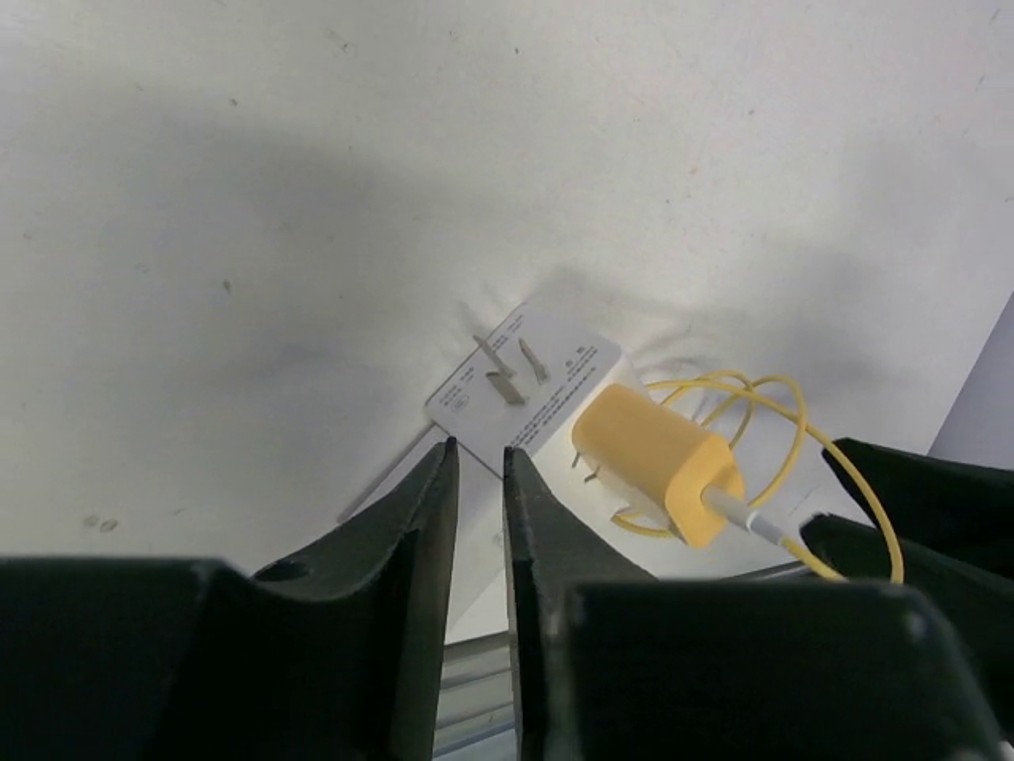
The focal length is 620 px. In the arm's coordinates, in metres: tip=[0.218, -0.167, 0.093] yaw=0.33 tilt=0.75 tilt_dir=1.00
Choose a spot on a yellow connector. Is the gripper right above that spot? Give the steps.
Yellow connector: at (642, 443)
Spot straight below the gripper: (340, 346)
Gap right in the image ≈ 0.059 m
Gap up in the image ≈ -0.017 m
Image right, in the arm's axes = (cos(yaw), sin(yaw)) = (cos(0.33), sin(0.33)) = (0.946, 0.324)
Image up, in the arm's axes = (-sin(yaw), cos(yaw)) = (-0.324, 0.946)
Move = gap right × image right + gap up × image up = 0.059 × (0.946, 0.324) + (-0.017) × (-0.324, 0.946) = (0.061, 0.003) m
Goal = tip + move = (0.218, -0.167) + (0.061, 0.003) = (0.279, -0.164) m
Length of the move = √(0.061² + 0.003²) = 0.061 m
Lined up (within 0.02 m)? 0.061 ≥ 0.02, so no
